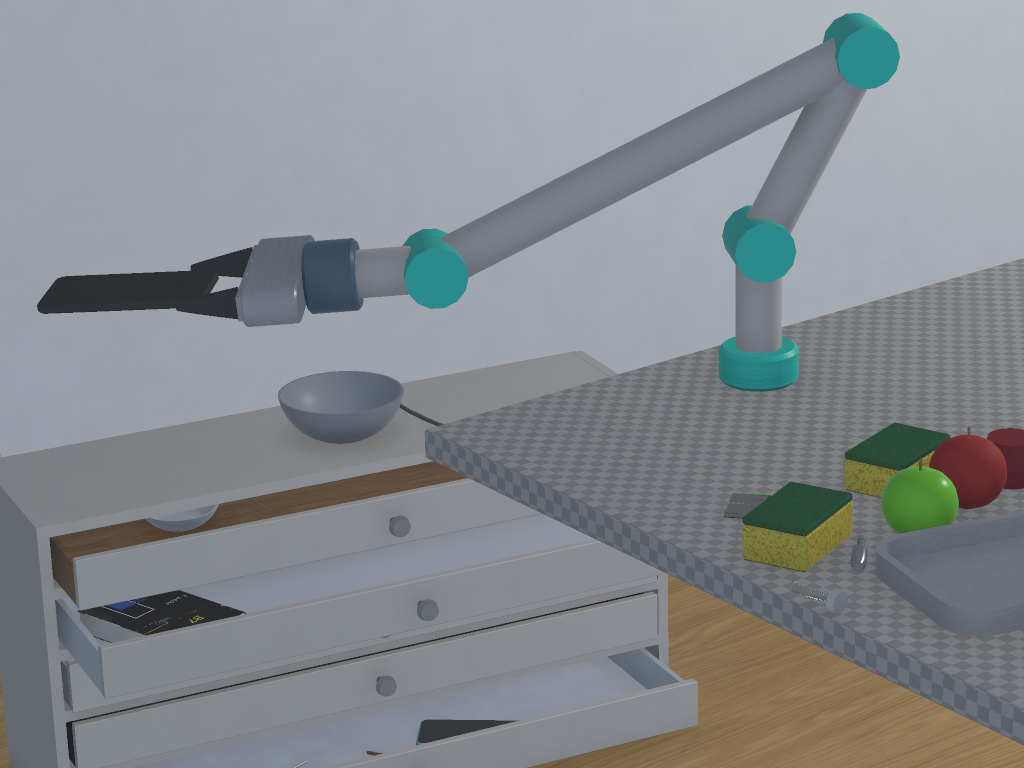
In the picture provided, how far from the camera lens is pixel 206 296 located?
2605 mm

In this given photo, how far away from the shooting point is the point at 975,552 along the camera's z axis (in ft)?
7.70

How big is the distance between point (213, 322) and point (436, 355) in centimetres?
39.7

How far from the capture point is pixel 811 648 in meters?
4.08

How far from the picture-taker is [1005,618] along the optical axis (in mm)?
2201

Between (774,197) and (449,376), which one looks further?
(449,376)

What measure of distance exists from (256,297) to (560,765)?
134.9cm

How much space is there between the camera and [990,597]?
2.26m

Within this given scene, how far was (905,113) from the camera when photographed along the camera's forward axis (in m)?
4.91

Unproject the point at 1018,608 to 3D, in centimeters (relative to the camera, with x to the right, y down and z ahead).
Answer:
(39.2, 17.4, 220.3)

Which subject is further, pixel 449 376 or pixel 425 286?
pixel 449 376

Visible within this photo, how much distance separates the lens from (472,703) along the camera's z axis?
12.790 feet

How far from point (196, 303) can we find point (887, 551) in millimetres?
694

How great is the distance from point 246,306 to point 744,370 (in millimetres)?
488

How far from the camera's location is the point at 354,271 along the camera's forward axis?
2617 millimetres

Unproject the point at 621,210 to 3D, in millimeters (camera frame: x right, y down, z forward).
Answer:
(182, -288, 4717)

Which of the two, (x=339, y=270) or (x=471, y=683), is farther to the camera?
(x=471, y=683)

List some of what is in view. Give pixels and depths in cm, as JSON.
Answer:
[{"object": "plug", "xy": [859, 555], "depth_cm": 232.1}, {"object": "sponge", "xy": [797, 526], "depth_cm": 231.7}]
